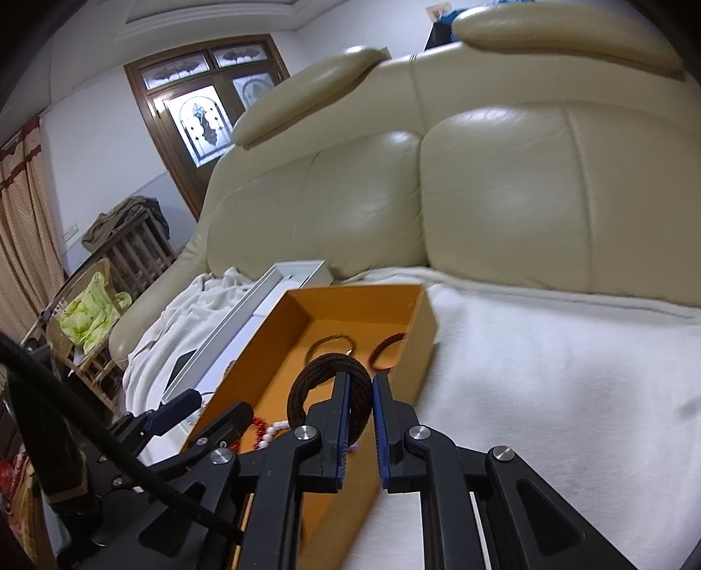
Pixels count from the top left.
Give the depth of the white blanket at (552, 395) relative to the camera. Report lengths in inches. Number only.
6.8

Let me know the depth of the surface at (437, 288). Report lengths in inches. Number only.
14.2

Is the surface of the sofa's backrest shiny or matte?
Shiny

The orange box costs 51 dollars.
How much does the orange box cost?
The orange box costs 51 dollars.

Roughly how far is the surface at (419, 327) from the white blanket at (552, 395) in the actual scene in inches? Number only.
5.5

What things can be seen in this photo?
There is a sofa with a white cover, an open orange box with bangles and beads, a white box, a dark ring held in gripper jaws, a wooden door with glass panels, a curtain and some cloth.

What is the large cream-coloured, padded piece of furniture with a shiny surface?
A leather sofa

